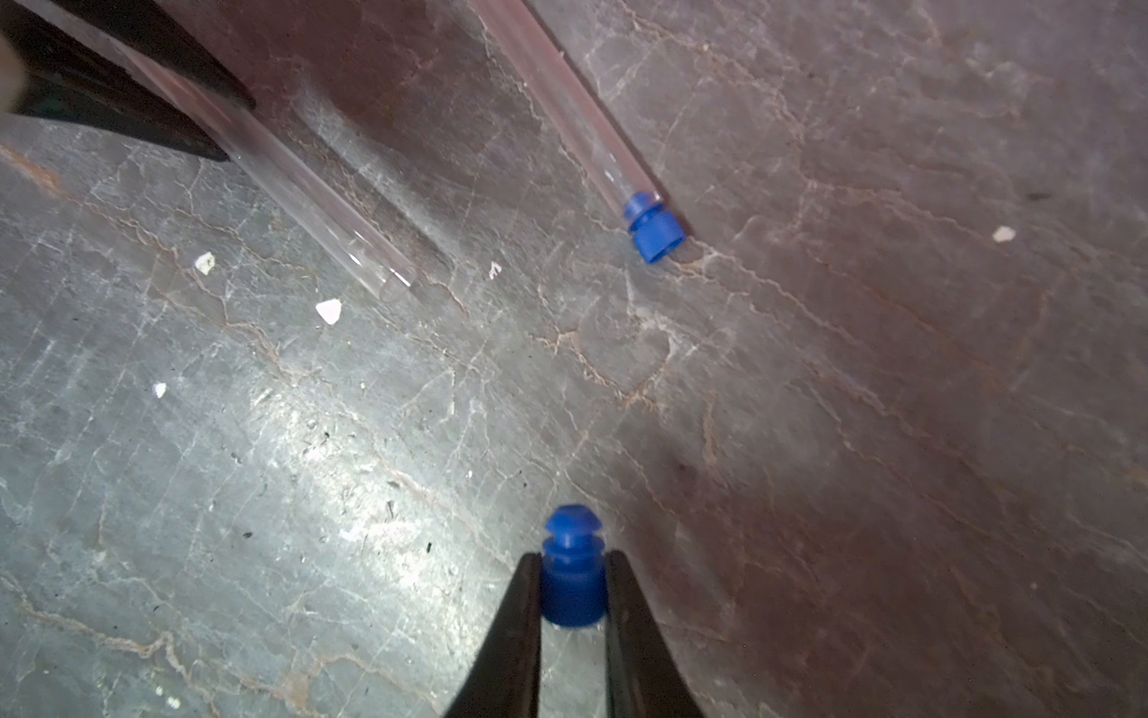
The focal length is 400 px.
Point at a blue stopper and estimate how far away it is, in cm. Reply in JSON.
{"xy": [571, 549], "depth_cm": 9.0}
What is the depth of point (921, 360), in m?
0.142
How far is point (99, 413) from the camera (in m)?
0.142
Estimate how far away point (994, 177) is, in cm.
14.9
